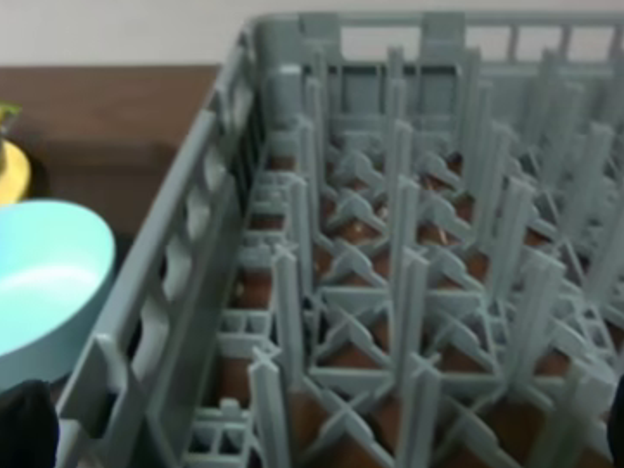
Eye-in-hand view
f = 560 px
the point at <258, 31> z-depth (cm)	42
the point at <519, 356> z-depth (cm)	25
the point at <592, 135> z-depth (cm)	30
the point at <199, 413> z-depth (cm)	26
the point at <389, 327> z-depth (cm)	30
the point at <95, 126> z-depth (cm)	50
